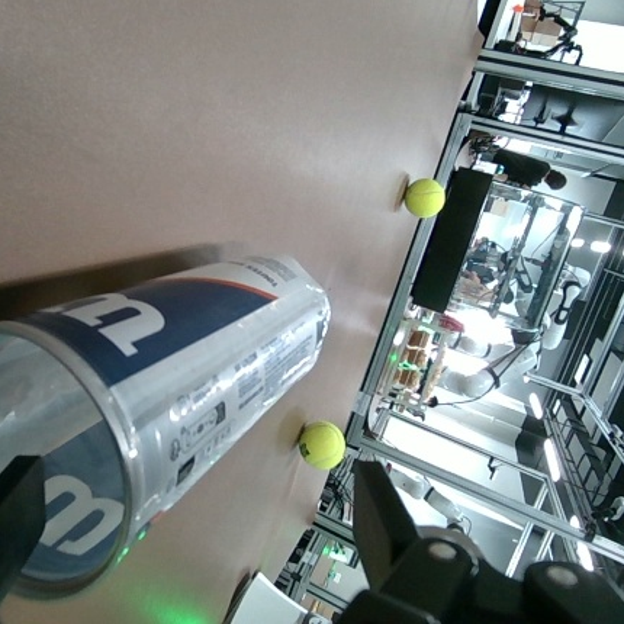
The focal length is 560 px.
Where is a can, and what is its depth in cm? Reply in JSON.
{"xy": [132, 385], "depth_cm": 14.3}
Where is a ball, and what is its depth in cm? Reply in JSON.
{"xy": [322, 446], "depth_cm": 80.0}
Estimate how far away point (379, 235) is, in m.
0.87
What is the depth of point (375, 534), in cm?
12.7
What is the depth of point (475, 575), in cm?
10.2
